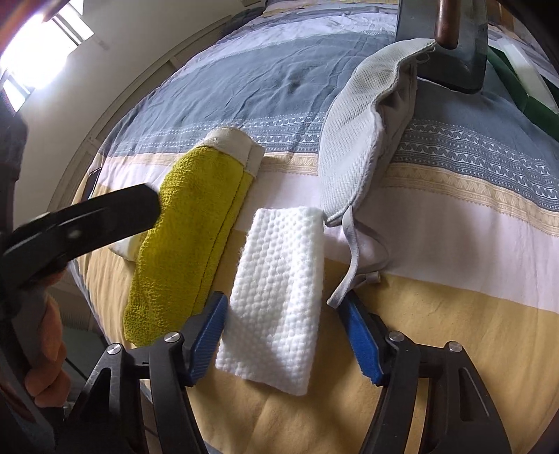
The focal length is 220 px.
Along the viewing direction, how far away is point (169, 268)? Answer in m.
0.125
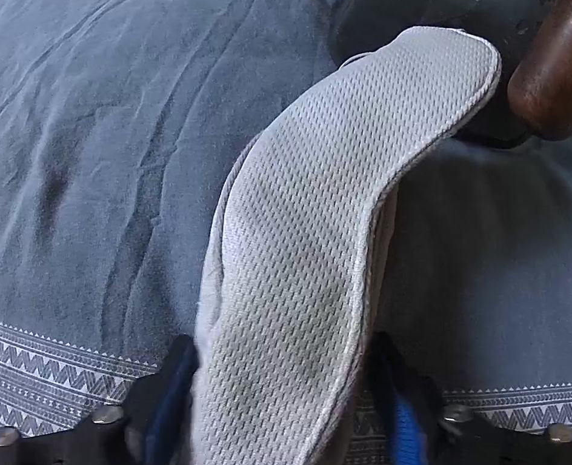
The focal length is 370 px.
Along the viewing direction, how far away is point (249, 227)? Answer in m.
0.080
